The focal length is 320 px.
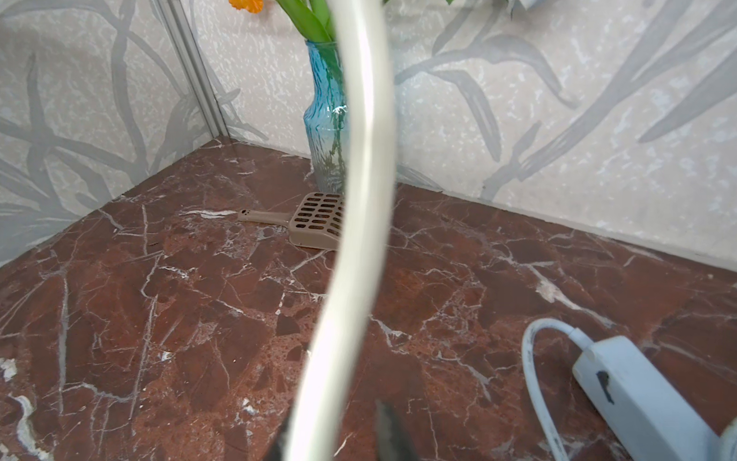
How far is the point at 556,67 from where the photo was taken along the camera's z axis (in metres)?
0.35

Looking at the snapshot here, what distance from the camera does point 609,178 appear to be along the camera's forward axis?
0.38 metres

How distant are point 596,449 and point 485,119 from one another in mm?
327

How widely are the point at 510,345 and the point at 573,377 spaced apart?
0.05m

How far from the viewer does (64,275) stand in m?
0.40

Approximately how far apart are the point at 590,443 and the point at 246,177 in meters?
0.54

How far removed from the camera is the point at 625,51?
31.9cm

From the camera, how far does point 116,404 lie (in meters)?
0.28

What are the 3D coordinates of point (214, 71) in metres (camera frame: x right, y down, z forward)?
(-0.316, -0.302, 0.622)

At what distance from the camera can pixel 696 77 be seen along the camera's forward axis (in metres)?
0.31

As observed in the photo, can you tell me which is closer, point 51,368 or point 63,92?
point 51,368

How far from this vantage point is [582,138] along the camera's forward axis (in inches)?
14.75

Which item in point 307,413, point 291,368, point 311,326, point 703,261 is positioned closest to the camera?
point 307,413

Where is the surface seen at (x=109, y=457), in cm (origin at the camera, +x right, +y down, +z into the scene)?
(-21.9, 17.9, 24.4)

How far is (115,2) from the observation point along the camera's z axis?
1.647ft

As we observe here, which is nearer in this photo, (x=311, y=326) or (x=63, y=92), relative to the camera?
(x=311, y=326)

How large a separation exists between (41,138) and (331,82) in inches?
19.33

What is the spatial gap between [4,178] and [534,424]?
2.455 ft

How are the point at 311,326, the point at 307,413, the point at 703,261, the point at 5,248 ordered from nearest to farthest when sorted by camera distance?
the point at 307,413
the point at 311,326
the point at 703,261
the point at 5,248

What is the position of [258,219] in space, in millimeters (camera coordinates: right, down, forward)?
(-163, -15, 450)

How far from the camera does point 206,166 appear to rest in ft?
1.94

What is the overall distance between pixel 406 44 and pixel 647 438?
41.5cm

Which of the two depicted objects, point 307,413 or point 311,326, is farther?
point 311,326
